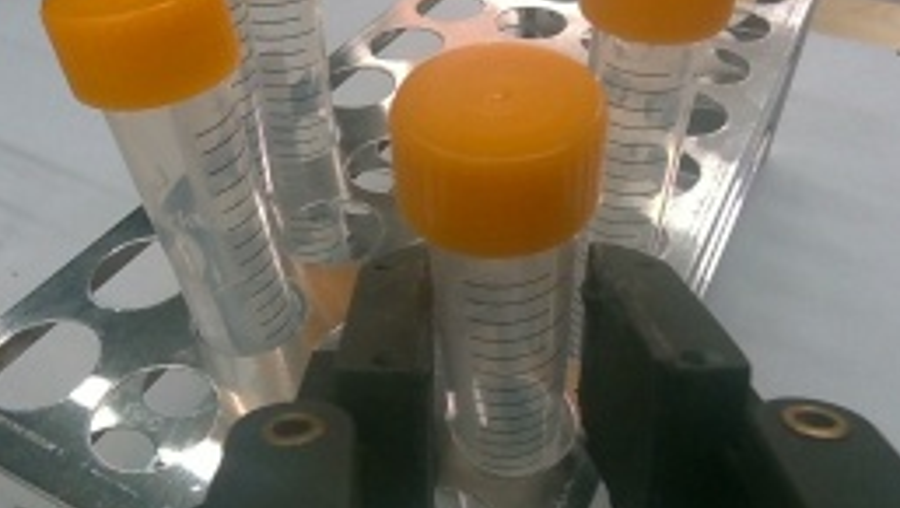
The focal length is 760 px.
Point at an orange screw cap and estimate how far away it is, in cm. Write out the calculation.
Location: (138, 26)
Opposite edges: (59, 60), (225, 4)
Apparent size = sqrt((225 - 59)^2 + (60 - 4)^2) = 175 px
Real size ≈ 2.0 cm
Distance from the camera = focal length * real size / apparent size = 760 * 2.0 / 175 = 8.7 cm
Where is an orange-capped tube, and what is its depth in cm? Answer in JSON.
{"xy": [499, 103], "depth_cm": 6.4}
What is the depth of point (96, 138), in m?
0.292
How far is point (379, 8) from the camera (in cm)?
36.7
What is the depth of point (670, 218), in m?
0.144
